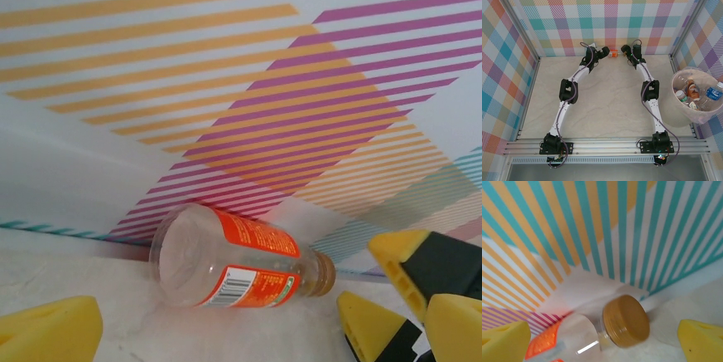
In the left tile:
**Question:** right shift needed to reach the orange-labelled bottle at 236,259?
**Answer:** Nope.

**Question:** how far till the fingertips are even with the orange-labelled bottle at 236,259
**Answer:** The forward offset of the orange-labelled bottle at 236,259 from the gripper's fingertips along the gripper's pointing direction is 3.0 inches.

